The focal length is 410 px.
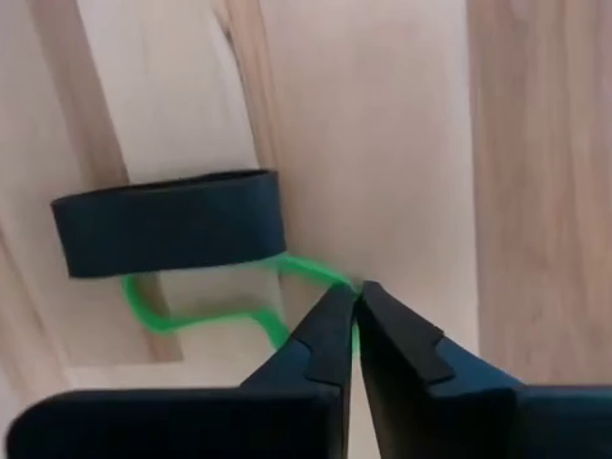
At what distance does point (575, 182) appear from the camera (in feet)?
0.306

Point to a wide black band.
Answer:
(168, 222)

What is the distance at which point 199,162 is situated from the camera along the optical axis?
0.349ft

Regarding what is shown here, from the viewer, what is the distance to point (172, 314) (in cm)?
12.3

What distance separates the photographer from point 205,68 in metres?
0.098

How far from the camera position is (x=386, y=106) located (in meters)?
0.095

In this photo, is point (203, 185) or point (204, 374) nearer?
point (203, 185)

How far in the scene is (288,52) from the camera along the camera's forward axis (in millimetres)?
94

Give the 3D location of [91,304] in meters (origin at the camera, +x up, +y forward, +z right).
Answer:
(-0.023, 0.127, -0.065)

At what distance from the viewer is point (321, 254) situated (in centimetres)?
11.0

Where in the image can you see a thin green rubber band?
(203, 316)

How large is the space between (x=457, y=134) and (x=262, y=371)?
6.8cm

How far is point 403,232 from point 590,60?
0.179 feet

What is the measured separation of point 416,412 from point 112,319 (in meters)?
0.101

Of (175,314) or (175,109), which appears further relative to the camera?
(175,314)

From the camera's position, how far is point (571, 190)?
0.094 m

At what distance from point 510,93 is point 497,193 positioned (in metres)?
0.023

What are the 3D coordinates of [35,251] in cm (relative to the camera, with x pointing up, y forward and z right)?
(-0.7, 12.4, -8.0)
